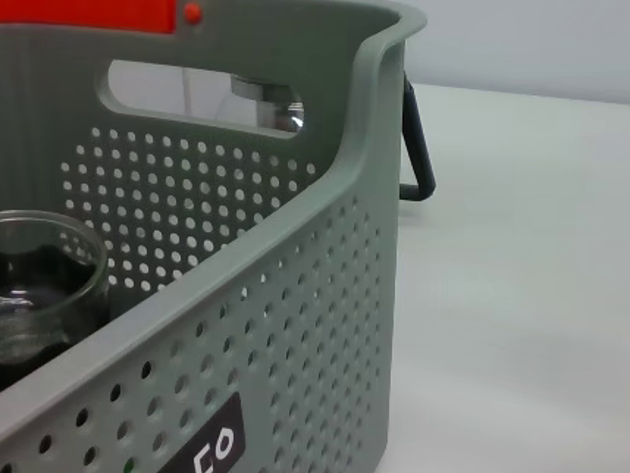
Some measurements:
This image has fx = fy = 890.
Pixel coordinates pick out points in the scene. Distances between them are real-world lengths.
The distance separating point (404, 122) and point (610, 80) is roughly 38 centimetres.
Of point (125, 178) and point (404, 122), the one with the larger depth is point (404, 122).
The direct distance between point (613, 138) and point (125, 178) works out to 48 centimetres.
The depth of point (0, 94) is 44 centimetres.
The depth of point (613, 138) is 77 centimetres.
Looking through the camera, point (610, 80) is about 88 centimetres away.
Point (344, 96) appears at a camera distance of 37 centimetres.
